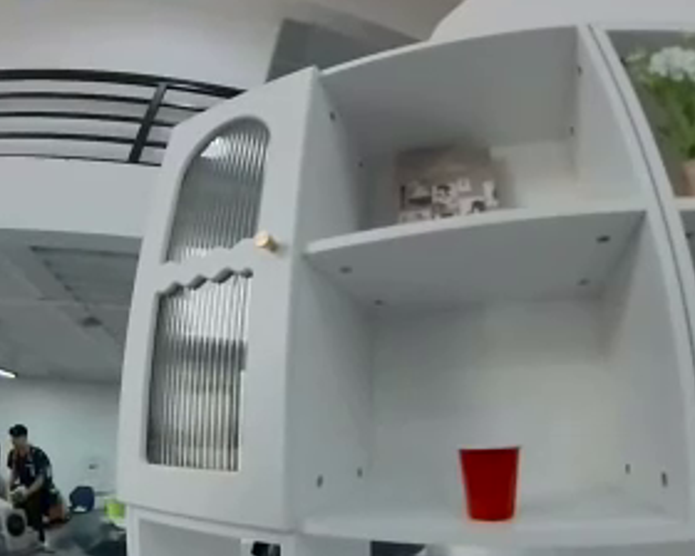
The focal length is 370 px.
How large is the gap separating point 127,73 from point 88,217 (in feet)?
3.90

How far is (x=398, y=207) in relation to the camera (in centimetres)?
65.3

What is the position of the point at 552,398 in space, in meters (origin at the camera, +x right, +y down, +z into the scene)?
(0.309, 0.173, 0.491)

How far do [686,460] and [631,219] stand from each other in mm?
250

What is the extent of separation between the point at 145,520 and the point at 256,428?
0.25 m

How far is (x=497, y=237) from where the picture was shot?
40.5 cm

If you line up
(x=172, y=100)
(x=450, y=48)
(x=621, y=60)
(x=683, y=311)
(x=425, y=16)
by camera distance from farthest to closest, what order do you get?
(x=425, y=16)
(x=172, y=100)
(x=450, y=48)
(x=621, y=60)
(x=683, y=311)

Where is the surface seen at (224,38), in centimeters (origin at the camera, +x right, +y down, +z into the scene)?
(-99.9, -194.5, 288.1)

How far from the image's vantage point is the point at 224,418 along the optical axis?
1.380ft

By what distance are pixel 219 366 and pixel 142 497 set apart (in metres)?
0.22

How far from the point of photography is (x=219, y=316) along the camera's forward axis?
479 mm

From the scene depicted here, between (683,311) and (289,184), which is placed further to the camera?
(289,184)

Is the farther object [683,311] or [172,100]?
[172,100]

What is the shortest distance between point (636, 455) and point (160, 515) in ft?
2.04

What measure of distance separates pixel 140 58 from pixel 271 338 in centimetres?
306.5

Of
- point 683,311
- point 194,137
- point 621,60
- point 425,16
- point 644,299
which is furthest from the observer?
point 425,16

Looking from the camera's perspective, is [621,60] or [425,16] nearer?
[621,60]

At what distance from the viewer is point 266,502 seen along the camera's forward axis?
347 mm

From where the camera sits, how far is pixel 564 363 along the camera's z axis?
1.650 ft

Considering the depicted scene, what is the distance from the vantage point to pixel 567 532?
242 mm

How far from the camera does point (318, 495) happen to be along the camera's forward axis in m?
0.39

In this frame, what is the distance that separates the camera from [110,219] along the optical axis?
6.652ft

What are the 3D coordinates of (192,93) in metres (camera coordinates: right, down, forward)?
(-1.109, -1.345, 2.615)
